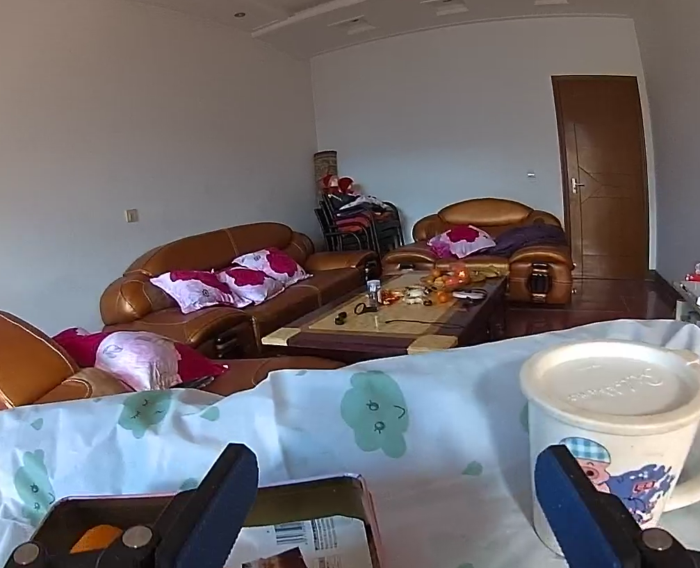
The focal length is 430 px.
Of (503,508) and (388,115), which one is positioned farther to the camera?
(388,115)

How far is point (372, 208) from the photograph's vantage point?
13.762 feet

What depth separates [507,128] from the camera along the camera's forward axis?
3.86 m

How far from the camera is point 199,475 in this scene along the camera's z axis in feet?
0.83

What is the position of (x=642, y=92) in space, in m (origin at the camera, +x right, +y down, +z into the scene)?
(2.806, -2.040, 3.205)

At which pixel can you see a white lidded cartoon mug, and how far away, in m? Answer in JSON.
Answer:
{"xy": [619, 434], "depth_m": 0.133}

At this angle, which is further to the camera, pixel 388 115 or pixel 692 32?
pixel 388 115

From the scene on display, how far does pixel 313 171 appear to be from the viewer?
463.3 cm

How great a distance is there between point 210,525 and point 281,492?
14.7 cm

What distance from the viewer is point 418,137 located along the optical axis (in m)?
4.23

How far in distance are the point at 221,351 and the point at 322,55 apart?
3823 millimetres

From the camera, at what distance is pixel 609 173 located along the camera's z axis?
3.55 meters

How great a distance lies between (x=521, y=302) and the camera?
3.09 m

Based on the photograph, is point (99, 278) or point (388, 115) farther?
point (388, 115)

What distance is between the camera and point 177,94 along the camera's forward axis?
2.97m

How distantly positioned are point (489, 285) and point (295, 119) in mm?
3179

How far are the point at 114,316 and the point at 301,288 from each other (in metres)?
1.27

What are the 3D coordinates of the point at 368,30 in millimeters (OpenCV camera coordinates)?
(119, -2680, 3913)
